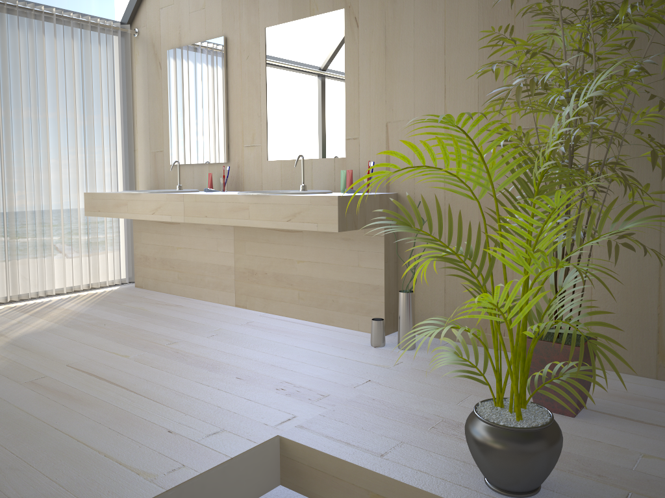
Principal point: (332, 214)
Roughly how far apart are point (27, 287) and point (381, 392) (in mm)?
2926

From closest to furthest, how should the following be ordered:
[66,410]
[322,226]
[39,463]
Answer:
[39,463]
[66,410]
[322,226]

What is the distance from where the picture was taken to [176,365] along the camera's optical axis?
266cm

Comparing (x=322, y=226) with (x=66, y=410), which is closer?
(x=66, y=410)

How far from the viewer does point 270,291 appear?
3.65 meters

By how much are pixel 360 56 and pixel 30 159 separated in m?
2.46

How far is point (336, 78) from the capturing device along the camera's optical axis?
3.40 meters

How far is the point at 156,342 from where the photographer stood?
9.97 feet

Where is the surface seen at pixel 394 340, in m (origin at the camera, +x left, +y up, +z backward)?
(-0.33, -0.67, -3.03)

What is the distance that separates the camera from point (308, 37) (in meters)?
3.52

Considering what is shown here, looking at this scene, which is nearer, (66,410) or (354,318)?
(66,410)

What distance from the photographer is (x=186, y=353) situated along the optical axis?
2840mm

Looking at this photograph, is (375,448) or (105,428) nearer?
(375,448)

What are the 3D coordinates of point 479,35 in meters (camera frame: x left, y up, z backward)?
(-0.72, 0.88, -2.83)

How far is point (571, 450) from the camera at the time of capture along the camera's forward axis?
1.79m

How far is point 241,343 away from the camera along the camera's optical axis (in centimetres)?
300

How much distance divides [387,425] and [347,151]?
1.77 m

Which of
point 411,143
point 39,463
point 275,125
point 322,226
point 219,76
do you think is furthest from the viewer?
point 219,76

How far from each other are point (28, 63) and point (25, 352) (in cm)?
215

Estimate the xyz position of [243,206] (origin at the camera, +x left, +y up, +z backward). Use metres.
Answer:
(0.49, 0.04, -3.18)

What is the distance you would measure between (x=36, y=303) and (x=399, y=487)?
3.32 meters

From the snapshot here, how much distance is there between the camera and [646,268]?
2.42 m

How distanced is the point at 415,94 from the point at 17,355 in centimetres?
242
